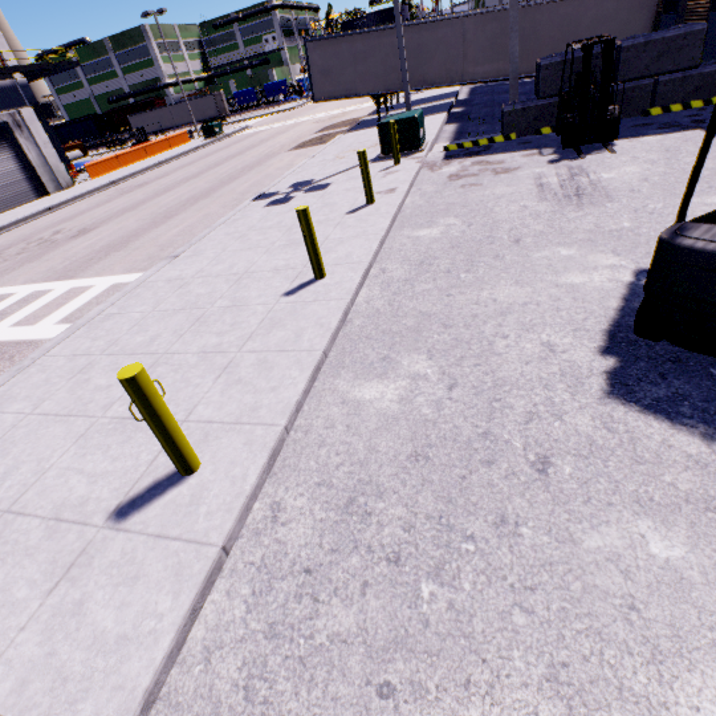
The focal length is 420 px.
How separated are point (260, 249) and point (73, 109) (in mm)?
96378

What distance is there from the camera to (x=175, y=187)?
20231 millimetres

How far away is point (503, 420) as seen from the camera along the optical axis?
13.0 ft

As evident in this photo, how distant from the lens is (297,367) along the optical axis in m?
5.08

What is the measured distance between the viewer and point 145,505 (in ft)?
12.4

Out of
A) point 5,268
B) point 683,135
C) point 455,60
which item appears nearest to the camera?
point 683,135

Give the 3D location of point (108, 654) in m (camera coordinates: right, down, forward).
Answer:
(-1.66, 1.96, 2.80)

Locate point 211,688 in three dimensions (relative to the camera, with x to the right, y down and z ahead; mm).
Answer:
(-916, 2060, 2662)

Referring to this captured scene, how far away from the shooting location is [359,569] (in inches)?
122

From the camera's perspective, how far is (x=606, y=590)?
2696mm

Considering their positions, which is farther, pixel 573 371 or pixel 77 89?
pixel 77 89

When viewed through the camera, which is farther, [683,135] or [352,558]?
[683,135]

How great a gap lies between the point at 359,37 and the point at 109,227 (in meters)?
14.9

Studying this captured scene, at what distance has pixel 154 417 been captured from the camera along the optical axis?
356cm

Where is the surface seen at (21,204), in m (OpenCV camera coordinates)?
(-20.84, -9.51, 25.52)

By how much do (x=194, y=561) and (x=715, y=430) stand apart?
4.21 metres

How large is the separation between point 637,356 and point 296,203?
9579 millimetres

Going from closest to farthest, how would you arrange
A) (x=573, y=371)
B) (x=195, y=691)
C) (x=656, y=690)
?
(x=656, y=690) → (x=195, y=691) → (x=573, y=371)

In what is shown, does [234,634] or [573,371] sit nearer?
[234,634]

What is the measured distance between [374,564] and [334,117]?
35072 mm

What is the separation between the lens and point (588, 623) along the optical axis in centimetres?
257

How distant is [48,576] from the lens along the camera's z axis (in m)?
3.38

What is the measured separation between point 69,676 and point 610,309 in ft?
19.5
